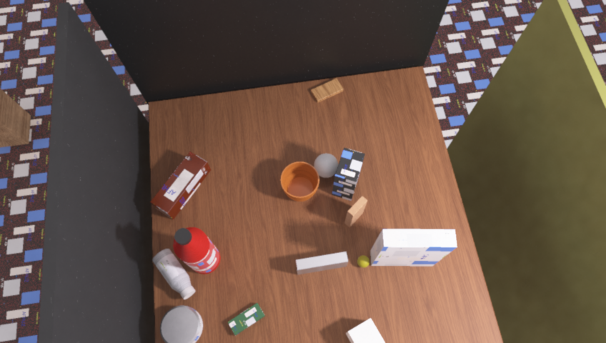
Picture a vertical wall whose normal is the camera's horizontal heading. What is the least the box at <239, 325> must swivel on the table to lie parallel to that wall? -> 33 degrees
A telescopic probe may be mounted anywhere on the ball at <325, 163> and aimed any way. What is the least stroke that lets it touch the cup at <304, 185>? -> 1.0 centimetres
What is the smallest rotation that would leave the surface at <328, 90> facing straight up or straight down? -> 1 degree
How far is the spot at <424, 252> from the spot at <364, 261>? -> 15.6 centimetres
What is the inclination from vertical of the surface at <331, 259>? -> 90 degrees
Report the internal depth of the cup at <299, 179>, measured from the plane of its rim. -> 6.2 centimetres
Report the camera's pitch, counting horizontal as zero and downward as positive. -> 68 degrees
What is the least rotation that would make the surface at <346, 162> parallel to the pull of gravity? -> 90 degrees
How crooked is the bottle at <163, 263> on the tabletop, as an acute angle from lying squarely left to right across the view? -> 51 degrees
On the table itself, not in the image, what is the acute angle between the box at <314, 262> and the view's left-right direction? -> 9 degrees
